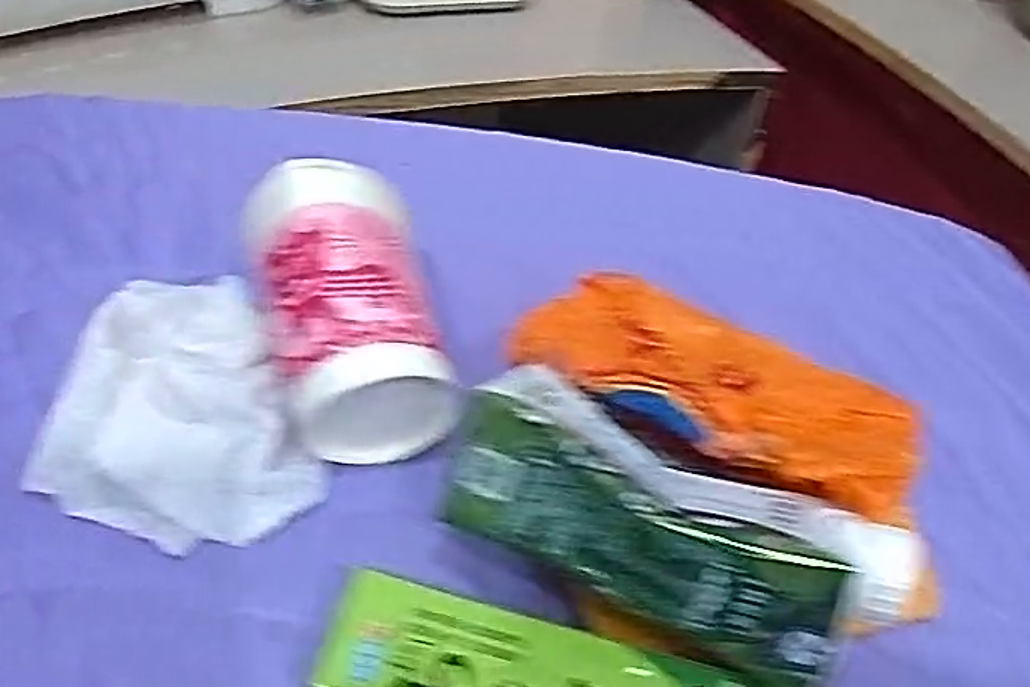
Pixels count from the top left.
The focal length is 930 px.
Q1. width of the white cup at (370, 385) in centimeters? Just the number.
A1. 5.1

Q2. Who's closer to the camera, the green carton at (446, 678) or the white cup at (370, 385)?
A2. green carton

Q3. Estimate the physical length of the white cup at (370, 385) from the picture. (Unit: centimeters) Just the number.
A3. 10.4

